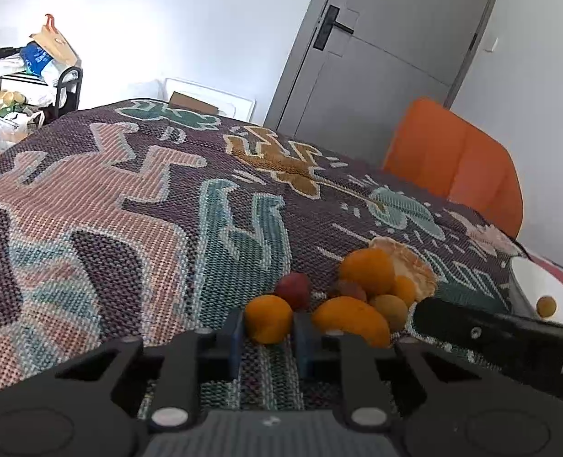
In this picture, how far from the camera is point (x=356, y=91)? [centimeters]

157.3 cm.

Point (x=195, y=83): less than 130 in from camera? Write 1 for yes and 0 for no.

1

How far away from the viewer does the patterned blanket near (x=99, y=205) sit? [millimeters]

Around 198 mm.

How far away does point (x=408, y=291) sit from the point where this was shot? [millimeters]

The camera is 225 mm from point (x=408, y=291).

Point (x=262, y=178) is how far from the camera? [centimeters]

Roughly 32.2 cm from the viewpoint.

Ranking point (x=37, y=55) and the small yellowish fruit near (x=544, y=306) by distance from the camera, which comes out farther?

Point (x=37, y=55) is the farther one.

